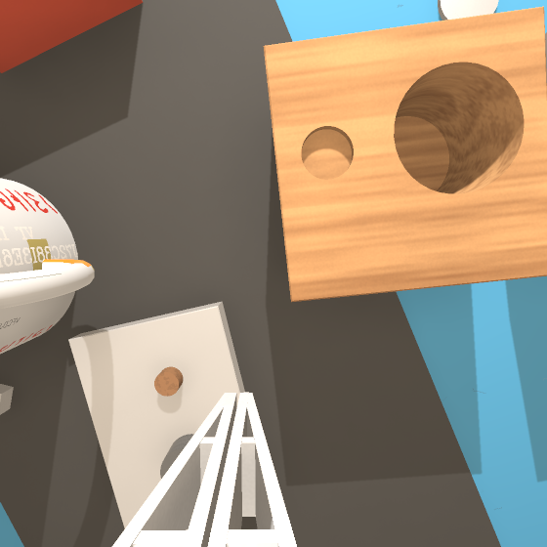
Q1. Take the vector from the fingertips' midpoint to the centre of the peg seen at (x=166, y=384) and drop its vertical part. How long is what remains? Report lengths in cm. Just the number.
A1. 5

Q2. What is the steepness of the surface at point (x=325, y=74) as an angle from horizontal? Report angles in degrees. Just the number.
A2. 0

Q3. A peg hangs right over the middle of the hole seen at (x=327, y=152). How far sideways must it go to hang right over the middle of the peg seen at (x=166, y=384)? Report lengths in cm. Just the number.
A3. 12

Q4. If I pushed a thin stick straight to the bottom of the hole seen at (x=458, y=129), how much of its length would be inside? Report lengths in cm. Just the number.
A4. 6

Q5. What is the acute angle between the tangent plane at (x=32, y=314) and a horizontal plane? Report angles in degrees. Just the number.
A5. 89

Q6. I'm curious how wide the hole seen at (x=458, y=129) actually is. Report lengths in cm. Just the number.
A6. 4

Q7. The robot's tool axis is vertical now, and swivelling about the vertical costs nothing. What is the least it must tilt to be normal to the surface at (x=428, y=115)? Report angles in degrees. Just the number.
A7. 89

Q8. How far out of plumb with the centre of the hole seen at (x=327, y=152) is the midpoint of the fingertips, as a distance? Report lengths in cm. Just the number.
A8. 9

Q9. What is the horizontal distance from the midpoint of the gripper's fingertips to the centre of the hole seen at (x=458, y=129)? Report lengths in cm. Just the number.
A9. 11

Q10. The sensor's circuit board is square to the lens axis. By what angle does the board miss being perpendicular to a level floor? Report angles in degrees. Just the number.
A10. 83

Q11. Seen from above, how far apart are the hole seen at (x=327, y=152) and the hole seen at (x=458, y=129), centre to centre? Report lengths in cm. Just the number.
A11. 4

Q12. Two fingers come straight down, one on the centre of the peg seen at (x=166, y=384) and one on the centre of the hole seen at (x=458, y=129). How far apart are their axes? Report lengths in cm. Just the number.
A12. 15

